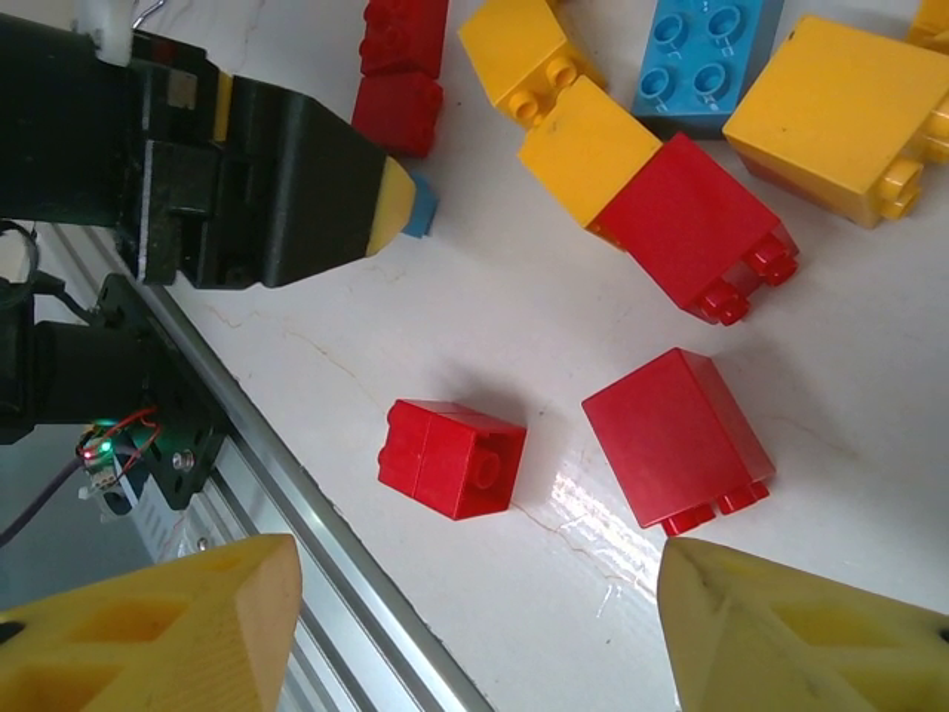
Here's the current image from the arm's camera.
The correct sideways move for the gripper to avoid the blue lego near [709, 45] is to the left.
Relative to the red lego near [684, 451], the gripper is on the left.
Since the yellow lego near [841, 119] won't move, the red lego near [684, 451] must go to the right in the image to meet it.
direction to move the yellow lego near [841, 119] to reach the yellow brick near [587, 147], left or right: left
